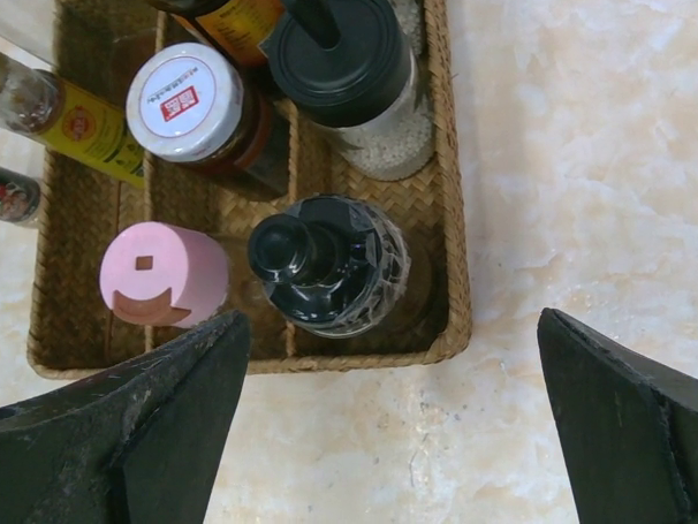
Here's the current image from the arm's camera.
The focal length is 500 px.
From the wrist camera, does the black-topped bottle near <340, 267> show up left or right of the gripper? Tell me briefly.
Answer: The black-topped bottle near <340, 267>? left.
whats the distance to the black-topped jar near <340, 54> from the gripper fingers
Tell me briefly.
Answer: Close to 129mm.
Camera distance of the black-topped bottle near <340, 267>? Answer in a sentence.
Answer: It's 196mm away.
